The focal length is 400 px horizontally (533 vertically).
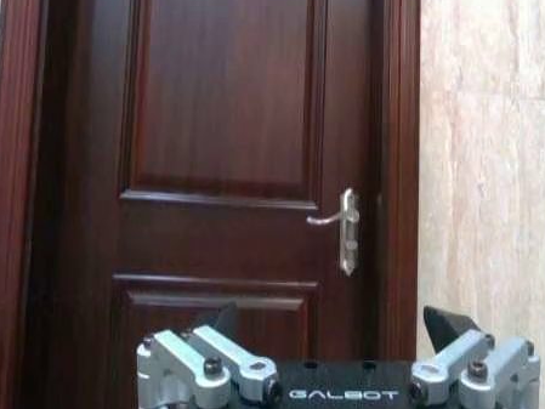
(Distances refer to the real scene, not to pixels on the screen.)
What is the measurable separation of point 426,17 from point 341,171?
319 millimetres

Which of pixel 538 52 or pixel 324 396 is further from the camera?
pixel 538 52

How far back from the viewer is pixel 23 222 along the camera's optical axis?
775 mm

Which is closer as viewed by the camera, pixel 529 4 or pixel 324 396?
pixel 324 396

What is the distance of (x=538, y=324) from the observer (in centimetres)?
80.2

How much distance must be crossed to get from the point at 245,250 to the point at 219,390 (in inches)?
29.83

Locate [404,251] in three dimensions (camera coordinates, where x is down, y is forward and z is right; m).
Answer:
(0.072, 0.787, 0.272)

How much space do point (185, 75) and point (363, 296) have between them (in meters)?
0.55

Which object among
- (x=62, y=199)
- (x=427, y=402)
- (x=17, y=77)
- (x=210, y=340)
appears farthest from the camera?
(x=62, y=199)

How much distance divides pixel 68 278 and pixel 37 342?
0.353ft

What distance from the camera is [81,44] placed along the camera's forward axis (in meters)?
0.91

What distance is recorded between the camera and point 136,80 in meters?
0.91

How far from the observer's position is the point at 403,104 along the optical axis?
0.81 m

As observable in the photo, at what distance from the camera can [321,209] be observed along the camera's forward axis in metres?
0.90

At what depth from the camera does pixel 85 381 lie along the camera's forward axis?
874 millimetres

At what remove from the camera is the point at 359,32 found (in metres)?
0.92

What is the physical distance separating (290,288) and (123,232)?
1.231 feet

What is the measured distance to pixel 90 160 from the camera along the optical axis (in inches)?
35.29

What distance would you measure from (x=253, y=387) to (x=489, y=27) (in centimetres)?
92.6

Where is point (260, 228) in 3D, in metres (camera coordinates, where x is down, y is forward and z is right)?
(0.039, 0.897, -0.025)

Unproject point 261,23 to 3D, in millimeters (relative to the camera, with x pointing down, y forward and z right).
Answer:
(-321, 925, -24)

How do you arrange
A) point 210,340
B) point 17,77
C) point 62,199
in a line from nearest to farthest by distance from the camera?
point 210,340 < point 17,77 < point 62,199
